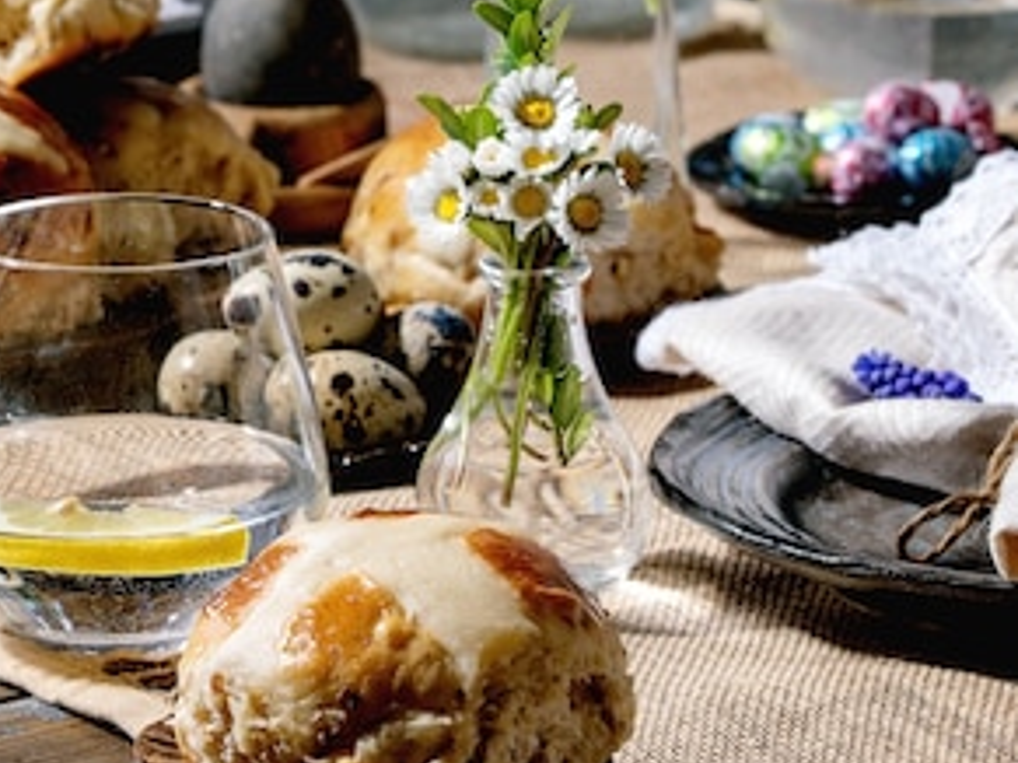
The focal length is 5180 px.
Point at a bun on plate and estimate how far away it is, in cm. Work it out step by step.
Position in the image: (400, 673)
Endpoints: (180, 680), (627, 670)
Size in pixels = √((627 − 180)² + (680 − 670)²) = 447 px
Real size ≈ 9.8 cm
Distance = focal length × real size ÷ size in pixels = 5180 × 9.8 ÷ 447 = 113.6 cm
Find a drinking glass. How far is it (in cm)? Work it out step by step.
Position in the image: (113, 414)
Endpoints: (71, 649), (152, 197)
Size in pixels = √((152 − 71)² + (649 − 197)²) = 459 px
Real size ≈ 10.7 cm
Distance = focal length × real size ÷ size in pixels = 5180 × 10.7 ÷ 459 = 120.8 cm
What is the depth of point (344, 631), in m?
1.14
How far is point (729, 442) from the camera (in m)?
1.33
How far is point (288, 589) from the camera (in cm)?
114.7
